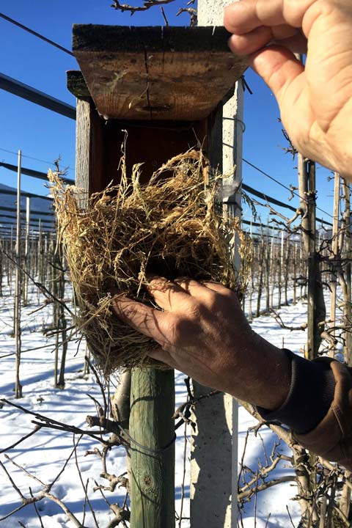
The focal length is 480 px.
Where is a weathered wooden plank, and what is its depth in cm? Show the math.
Pixel: (156, 70)
Endpoints: (78, 63), (240, 76)
Size in pixels = sqrt((240 - 78)^2 + (76 - 63)^2) = 163 px
Physical size: about 19.2 cm
Depth = focal length * physical size / size in pixels = 480 * 19.2 / 163 = 56.5 cm
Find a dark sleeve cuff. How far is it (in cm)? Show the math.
Pixel: (305, 394)
Endpoints: (290, 427), (323, 358)
Size in pixels = sqrt((323 - 290)^2 + (427 - 358)^2) = 76 px
Physical size: about 8.5 cm
Depth = focal length * physical size / size in pixels = 480 * 8.5 / 76 = 53.7 cm
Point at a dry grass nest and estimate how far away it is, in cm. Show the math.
Pixel: (141, 247)
Endpoints: (75, 322), (205, 163)
Size in pixels = sqrt((205 - 75)^2 + (322 - 163)^2) = 205 px
Physical size: about 24.8 cm
Depth = focal length * physical size / size in pixels = 480 * 24.8 / 205 = 58.1 cm
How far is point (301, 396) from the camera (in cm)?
51.9
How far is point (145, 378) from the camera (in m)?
0.741
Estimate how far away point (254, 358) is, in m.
0.504
